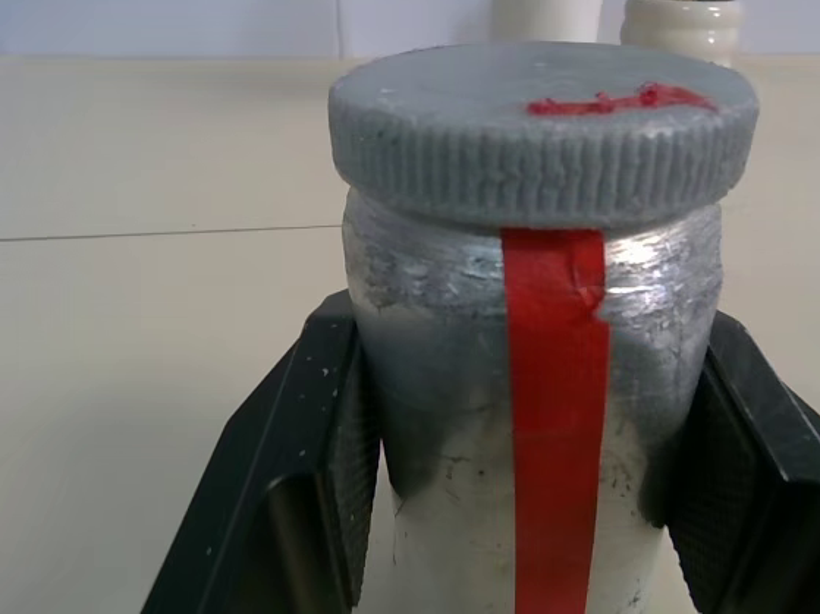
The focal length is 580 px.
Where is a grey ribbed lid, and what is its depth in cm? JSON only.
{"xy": [437, 138], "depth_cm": 5.4}
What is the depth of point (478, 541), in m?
0.069
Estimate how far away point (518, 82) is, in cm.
6.6
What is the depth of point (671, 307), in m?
0.060
